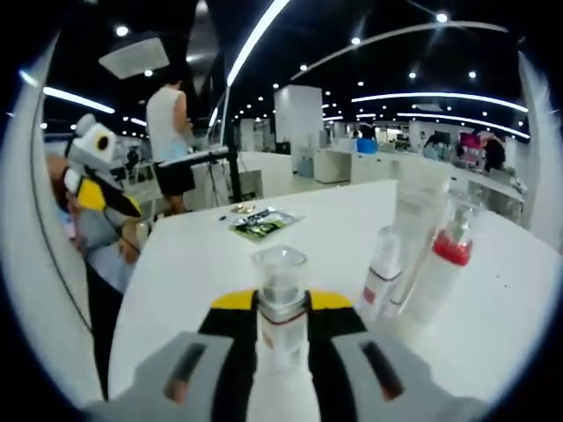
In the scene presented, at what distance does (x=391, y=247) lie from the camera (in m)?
0.142

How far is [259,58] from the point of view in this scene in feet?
9.240

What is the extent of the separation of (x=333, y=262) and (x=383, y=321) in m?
0.144

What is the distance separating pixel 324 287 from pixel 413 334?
15.0cm

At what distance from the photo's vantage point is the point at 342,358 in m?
0.050

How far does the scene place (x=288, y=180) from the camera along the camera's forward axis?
7.218ft

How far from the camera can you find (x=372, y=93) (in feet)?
14.238

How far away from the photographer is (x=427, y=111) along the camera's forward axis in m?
3.702

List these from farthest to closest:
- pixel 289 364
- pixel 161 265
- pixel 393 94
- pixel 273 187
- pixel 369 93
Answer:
pixel 369 93, pixel 393 94, pixel 273 187, pixel 161 265, pixel 289 364

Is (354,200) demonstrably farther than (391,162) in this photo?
No

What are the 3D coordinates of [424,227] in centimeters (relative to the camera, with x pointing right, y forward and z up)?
(12.6, 12.8, -1.6)

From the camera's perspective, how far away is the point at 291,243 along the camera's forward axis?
0.368 m

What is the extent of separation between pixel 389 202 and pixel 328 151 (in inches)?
129.42

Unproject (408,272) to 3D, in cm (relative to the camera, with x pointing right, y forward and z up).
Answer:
(12.7, 14.7, -6.4)

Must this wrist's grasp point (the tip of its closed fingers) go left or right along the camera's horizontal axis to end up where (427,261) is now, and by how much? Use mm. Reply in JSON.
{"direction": "right", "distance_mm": 111}

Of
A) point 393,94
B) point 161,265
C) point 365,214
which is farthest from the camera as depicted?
point 393,94

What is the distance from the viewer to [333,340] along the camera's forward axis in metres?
0.062

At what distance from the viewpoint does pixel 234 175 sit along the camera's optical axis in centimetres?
88.5

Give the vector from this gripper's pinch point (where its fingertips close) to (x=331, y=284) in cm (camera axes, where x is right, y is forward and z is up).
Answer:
(6.1, 12.7, -5.7)

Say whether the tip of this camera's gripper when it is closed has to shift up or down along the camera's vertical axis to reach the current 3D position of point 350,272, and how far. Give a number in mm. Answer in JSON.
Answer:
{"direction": "down", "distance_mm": 48}

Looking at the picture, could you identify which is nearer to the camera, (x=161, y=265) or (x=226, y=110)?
(x=161, y=265)

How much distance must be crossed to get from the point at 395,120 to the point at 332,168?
11.539 feet

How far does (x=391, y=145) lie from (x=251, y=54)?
370.6 cm

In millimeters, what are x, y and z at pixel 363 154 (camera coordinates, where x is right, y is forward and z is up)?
(1302, 2677, 891)

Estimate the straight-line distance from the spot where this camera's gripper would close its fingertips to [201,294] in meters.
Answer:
0.184

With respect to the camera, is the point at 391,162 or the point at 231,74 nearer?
the point at 391,162

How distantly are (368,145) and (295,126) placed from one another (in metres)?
2.244
